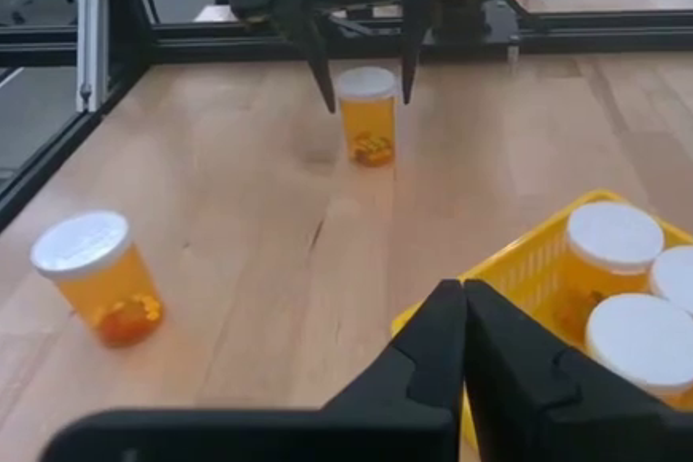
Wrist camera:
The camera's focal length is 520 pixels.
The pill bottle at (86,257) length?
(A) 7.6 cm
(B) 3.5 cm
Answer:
A
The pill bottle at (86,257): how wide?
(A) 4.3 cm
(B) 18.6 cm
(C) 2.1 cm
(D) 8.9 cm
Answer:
A
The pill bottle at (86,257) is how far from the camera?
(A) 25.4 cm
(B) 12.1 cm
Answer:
A
